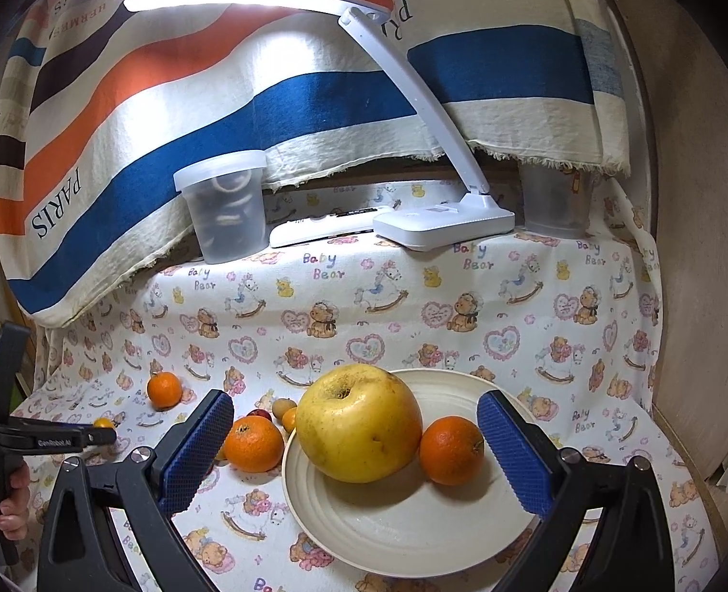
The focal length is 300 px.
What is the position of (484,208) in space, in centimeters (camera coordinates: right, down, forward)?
(11.6, -8.5, 26.0)

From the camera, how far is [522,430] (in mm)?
77

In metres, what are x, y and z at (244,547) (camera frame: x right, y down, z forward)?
(-0.081, 0.170, 0.134)

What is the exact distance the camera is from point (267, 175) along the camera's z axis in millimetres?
295

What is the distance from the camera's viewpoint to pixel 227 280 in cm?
26.7

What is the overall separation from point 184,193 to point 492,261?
305 mm

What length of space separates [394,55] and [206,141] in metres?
0.24

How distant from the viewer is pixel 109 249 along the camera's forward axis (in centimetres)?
23.8

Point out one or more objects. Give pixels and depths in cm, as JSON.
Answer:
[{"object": "big yellow apple", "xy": [358, 422], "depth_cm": 16.3}, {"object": "tangerine", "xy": [450, 450], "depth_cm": 16.2}]

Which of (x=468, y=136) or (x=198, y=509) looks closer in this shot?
(x=198, y=509)

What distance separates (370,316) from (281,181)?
0.552 ft

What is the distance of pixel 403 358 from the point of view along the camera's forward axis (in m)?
0.28

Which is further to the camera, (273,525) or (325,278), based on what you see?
(325,278)

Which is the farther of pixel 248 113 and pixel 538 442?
pixel 248 113

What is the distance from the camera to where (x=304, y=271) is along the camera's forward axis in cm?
25.8

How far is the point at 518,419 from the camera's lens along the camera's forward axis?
8.4 centimetres

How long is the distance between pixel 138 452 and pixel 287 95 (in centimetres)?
29.5

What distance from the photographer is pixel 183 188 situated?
241 mm
